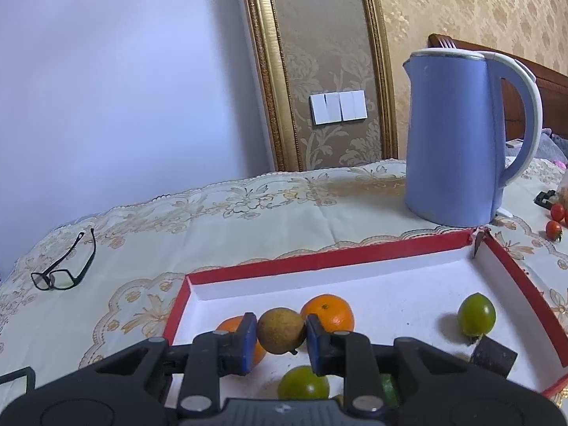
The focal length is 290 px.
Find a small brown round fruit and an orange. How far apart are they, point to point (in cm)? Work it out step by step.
Small brown round fruit: pixel (281, 330), depth ≈ 13.0 cm
Orange: pixel (333, 311), depth ≈ 21.1 cm
Offset in the image plane ≈ 3.9 cm
Depth offset = 21.1 - 13.0 = 8.1 cm
Straight-line distance = √(offset in the image plane² + depth offset²) = √(3.9² + 8.1²) = 9.0 cm
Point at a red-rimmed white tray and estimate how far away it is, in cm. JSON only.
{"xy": [407, 287], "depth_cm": 26.0}
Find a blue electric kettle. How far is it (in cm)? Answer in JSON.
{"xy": [458, 176], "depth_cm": 30.8}
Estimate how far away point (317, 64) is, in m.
0.70
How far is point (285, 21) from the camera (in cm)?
62.0
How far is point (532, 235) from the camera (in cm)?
28.9
